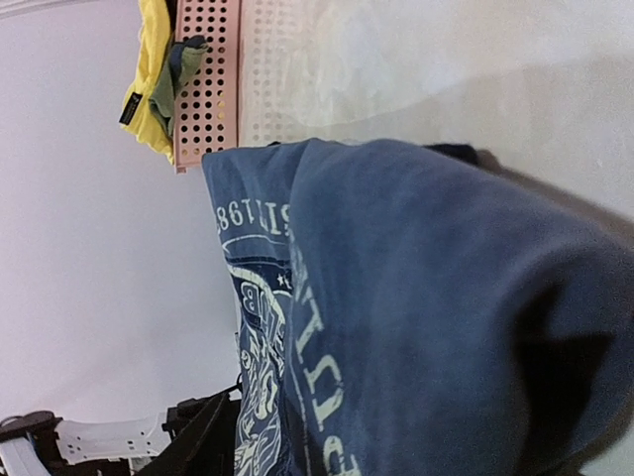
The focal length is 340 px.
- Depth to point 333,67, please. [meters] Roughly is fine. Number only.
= 0.14
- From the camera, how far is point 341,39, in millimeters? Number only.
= 126
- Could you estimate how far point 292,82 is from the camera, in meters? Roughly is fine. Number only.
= 0.19
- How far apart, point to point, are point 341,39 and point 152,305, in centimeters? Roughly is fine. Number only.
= 64
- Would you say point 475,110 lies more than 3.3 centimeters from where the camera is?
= Yes
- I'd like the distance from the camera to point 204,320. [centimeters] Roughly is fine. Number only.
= 66
